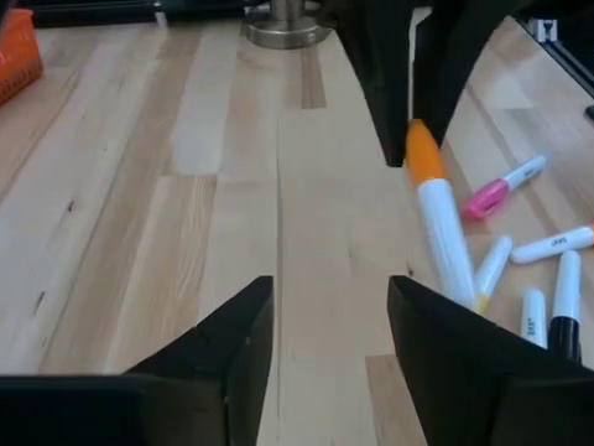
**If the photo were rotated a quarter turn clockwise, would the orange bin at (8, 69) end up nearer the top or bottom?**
top

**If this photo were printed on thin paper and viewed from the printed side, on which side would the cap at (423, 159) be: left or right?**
right

